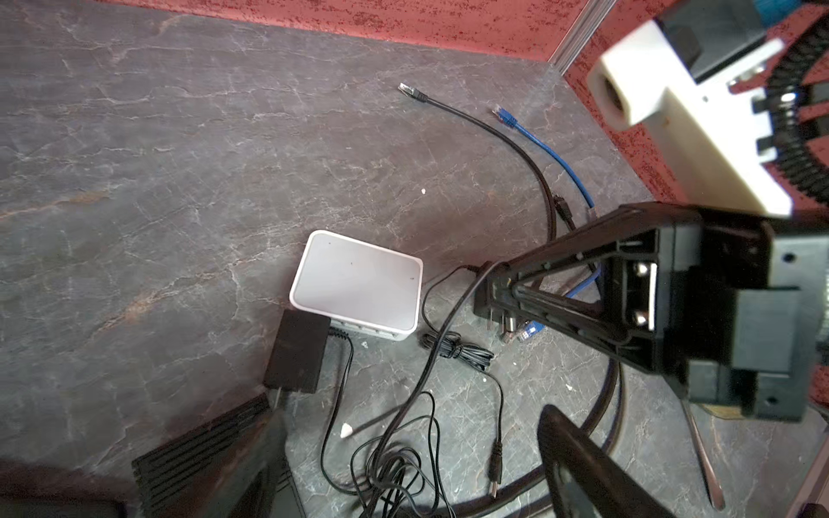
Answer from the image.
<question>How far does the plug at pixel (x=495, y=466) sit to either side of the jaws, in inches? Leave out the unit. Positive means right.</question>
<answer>2.7</answer>
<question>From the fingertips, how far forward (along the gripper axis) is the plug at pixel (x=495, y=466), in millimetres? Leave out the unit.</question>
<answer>75</answer>
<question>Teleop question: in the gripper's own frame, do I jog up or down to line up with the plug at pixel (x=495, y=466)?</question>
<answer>down</answer>
